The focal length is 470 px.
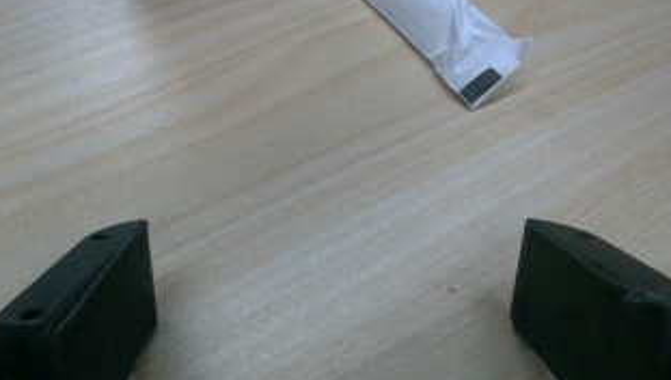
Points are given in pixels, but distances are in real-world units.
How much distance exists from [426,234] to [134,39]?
10.4cm

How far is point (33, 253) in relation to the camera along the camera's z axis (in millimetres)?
103

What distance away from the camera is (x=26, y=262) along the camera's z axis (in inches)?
3.99

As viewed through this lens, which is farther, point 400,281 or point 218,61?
point 218,61

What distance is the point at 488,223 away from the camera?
0.116 meters

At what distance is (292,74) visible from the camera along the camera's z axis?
0.453ft

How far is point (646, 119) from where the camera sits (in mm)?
138

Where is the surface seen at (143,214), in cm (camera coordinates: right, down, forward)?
(-4.7, 0.6, 11.0)

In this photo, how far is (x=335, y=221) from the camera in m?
0.113

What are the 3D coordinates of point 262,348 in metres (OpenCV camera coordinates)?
(-0.015, 0.033, 0.096)

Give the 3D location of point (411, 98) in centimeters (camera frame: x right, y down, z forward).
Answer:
(2.1, -2.6, 13.6)

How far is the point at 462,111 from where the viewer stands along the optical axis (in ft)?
0.443

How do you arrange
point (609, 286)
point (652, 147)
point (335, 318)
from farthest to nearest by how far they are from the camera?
point (652, 147) > point (335, 318) > point (609, 286)

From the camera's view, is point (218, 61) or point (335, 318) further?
point (218, 61)

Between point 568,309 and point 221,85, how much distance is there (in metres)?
0.103

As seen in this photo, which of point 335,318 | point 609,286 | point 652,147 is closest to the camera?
point 609,286

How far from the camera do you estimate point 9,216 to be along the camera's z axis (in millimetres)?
107

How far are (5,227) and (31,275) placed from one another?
0.015m

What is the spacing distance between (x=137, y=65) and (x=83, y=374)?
10.0 centimetres

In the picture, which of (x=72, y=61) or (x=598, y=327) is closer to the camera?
(x=598, y=327)

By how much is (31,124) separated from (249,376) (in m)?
0.091

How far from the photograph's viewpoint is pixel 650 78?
147 mm

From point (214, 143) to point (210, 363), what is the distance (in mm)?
57
